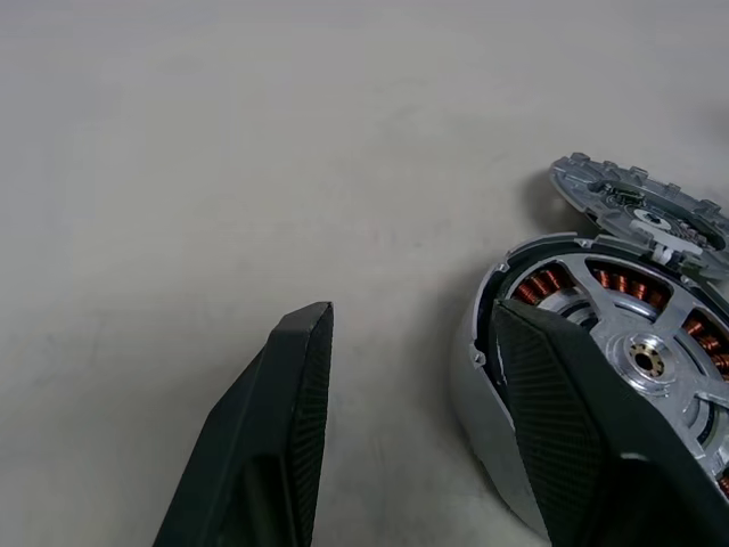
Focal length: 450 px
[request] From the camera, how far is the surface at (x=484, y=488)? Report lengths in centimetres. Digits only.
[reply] 11.7
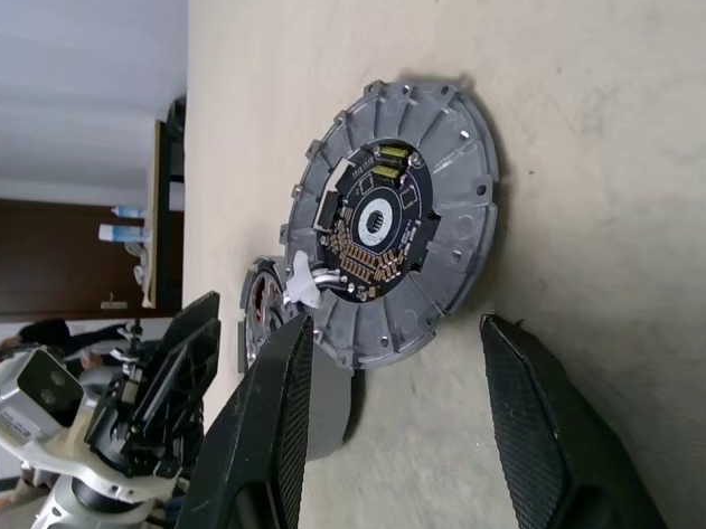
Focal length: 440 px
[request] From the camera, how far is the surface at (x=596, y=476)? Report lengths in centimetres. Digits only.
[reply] 6.1
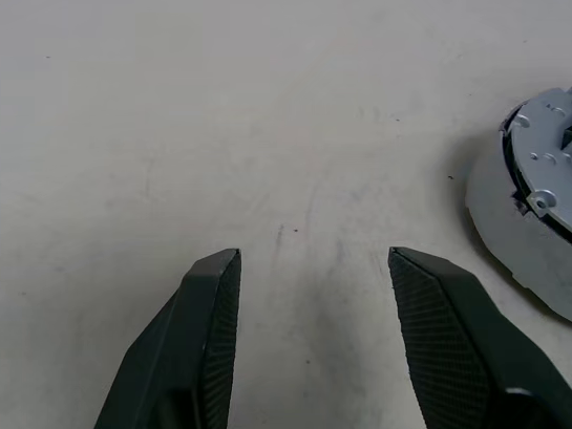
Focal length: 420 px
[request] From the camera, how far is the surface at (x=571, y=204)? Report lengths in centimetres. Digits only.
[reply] 12.7
